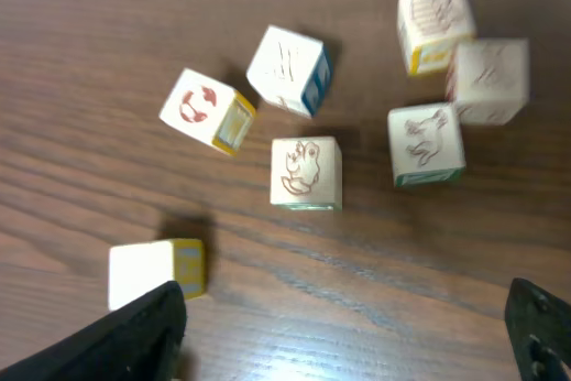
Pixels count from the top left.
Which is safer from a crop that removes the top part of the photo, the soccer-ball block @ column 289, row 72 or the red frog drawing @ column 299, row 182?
the red frog drawing
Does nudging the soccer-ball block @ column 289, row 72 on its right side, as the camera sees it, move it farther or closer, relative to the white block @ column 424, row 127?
farther
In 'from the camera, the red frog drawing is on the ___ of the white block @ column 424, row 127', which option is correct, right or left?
left
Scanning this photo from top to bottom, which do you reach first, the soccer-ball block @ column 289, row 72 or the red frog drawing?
the soccer-ball block
